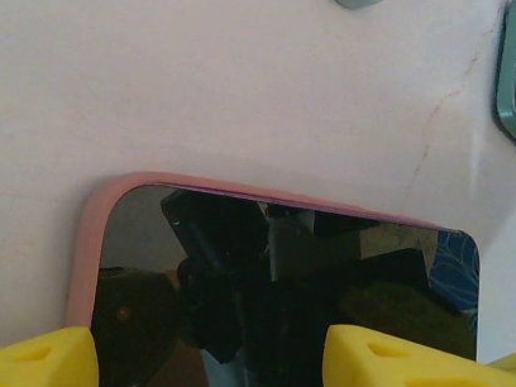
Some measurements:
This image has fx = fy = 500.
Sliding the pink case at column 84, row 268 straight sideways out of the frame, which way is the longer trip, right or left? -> Right
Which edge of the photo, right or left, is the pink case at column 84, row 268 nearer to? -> Left
